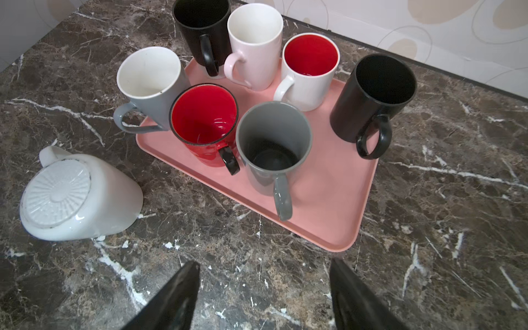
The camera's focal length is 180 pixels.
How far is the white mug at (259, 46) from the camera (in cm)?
26.1
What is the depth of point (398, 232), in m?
0.268
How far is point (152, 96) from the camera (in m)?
0.223
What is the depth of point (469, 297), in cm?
24.1
